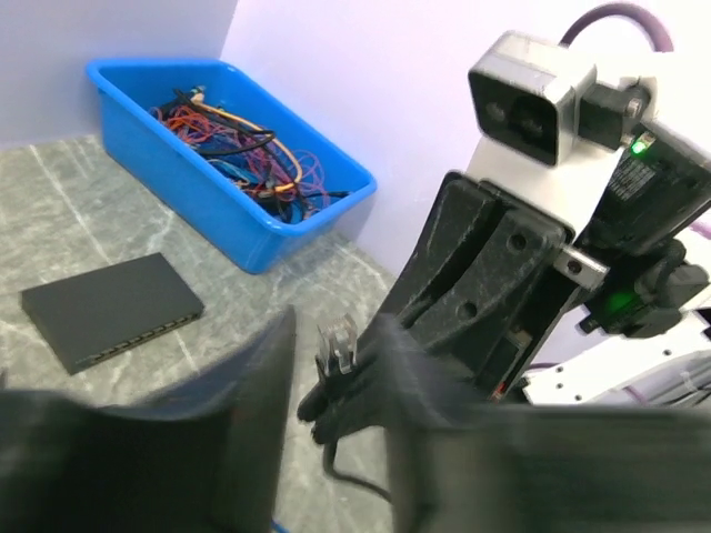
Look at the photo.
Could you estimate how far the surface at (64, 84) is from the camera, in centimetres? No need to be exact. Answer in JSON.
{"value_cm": 61}

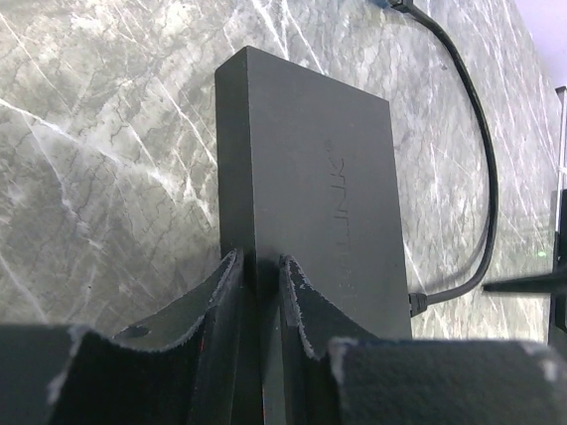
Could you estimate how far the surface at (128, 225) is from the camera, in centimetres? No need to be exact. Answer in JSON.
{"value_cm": 14}

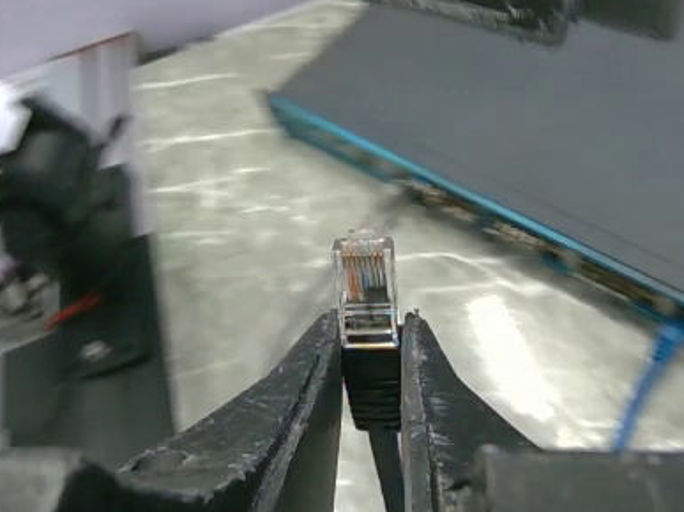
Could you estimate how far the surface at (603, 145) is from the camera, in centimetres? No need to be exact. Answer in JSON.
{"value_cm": 47}

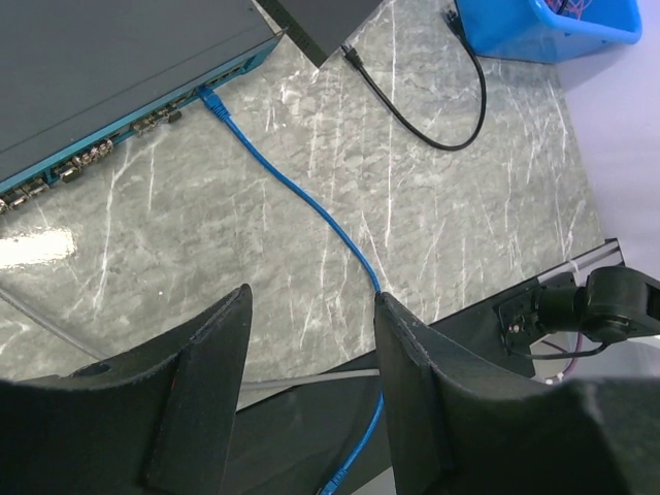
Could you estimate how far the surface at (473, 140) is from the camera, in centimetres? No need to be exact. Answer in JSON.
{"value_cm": 58}

